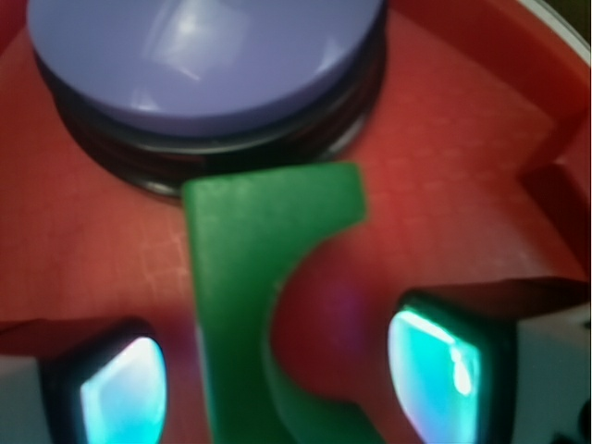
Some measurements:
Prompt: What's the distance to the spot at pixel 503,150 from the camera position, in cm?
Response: 8.6 cm.

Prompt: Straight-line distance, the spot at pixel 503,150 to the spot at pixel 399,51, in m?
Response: 0.043 m.

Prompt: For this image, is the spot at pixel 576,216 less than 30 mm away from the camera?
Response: No.

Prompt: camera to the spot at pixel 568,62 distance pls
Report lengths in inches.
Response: 2.9 in.

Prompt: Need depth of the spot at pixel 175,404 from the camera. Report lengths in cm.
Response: 7.3 cm.

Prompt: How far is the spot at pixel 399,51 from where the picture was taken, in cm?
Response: 8.9 cm.

